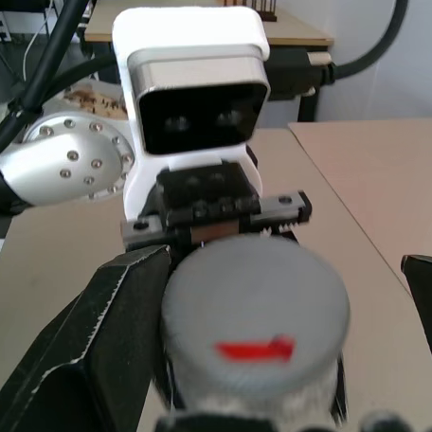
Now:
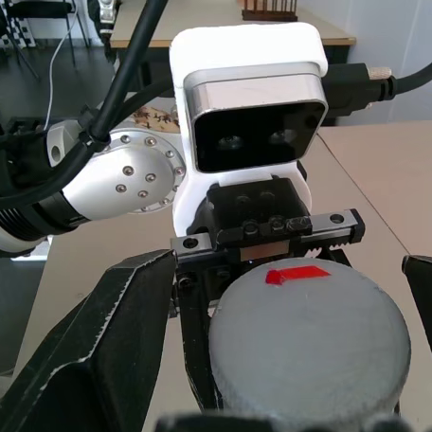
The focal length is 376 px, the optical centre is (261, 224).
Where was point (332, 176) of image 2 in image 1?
[300, 170]
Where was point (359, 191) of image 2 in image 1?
[327, 185]
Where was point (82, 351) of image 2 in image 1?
on the gripper
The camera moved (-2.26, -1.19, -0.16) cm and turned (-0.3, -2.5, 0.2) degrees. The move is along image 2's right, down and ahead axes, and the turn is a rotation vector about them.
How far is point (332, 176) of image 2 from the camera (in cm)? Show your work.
Match in image 1: (300, 170)
Lens distortion: small
With the camera's turn undone = (300, 170) rotated by (0.3, 2.5, -0.2) degrees = (317, 168)
Parallax in x = 317 − 332 = -15 px
Pixels from centre = 317 − 261 = 56 px
Depth = (focal length × move right − pixels from centre × move ahead) / parallax = (376 × (-2.26) − 56 × (-0.16)) / (-15) = (-849.76 − (-8.96)) / (-15) = -840.8 / (-15) = 56.1 cm
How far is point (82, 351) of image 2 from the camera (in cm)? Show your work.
Match in image 1: it moves with the camera, so can't triangulate
Estimated depth ≈ 5.8 cm
